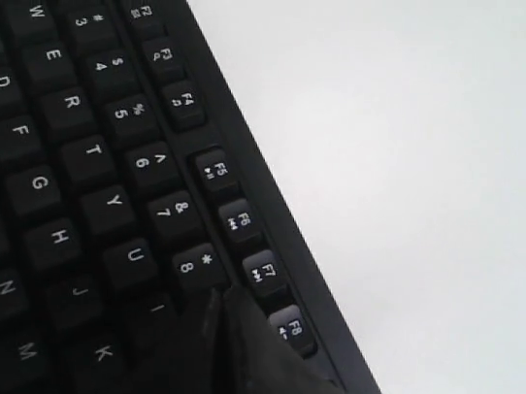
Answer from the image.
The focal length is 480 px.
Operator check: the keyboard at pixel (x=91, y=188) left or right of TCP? left
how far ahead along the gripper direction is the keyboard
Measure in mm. 48
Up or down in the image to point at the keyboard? up
